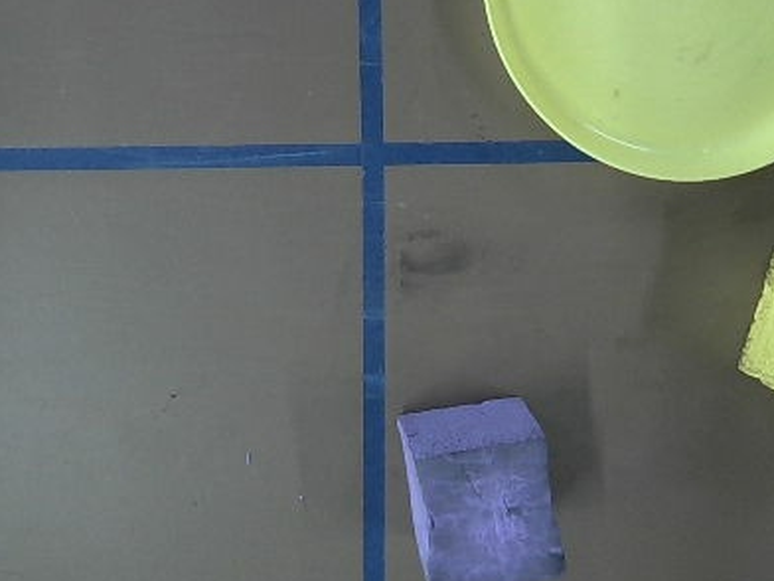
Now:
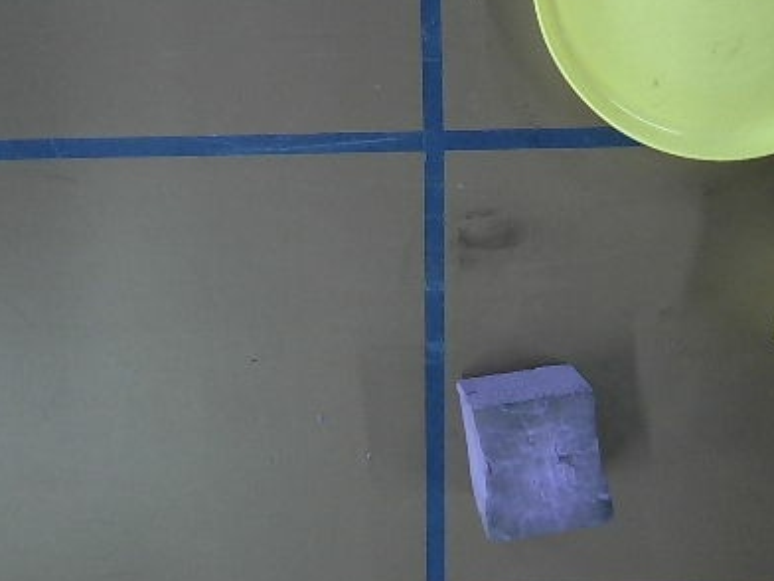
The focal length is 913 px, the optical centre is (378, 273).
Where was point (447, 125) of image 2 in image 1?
[387, 137]
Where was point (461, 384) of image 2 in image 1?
[402, 422]
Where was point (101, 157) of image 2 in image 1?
out of view
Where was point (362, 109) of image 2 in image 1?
[292, 119]
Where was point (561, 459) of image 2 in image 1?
[510, 511]
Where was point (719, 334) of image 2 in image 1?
[679, 364]
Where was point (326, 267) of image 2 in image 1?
[253, 294]
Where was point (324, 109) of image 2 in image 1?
[250, 118]
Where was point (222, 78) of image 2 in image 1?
[133, 81]
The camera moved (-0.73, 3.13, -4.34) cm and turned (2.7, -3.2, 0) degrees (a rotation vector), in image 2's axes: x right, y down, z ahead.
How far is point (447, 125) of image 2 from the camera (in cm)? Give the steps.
Match in image 1: (387, 137)
Lens distortion: small
Corrected for the turn = (387, 137) rotated by (-2.7, 3.2, 0) degrees = (438, 180)
Shift in y = 180 - 125 = 55 px
Pixels from centre = 180 - 273 = -93 px
Depth = (focal length · move down - pixels from centre · move ahead) / shift = (913 · 3.13 - (-93) · (-4.34)) / 55 = (2857.69 - 403.62) / 55 = 2454.07 / 55 = 44.6 cm
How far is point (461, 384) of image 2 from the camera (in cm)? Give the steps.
Match in image 1: (402, 422)
Lens distortion: small
Corrected for the turn = (402, 422) rotated by (-2.7, 3.2, 0) degrees = (454, 467)
Shift in y = 467 - 384 = 83 px
Pixels from centre = 467 - 273 = 194 px
Depth = (focal length · move down - pixels from centre · move ahead) / shift = (913 · 3.13 - 194 · (-4.34)) / 83 = (2857.69 - (-841.96)) / 83 = 3699.65 / 83 = 44.6 cm
